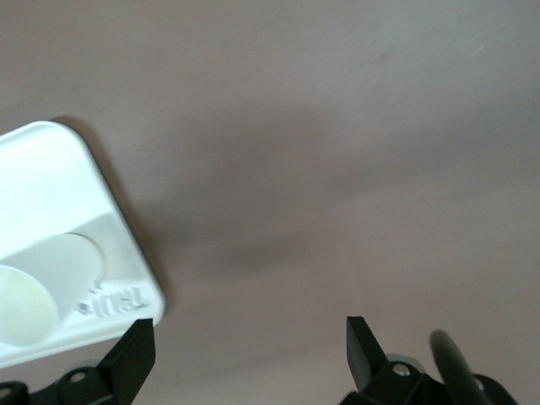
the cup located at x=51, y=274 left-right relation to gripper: left
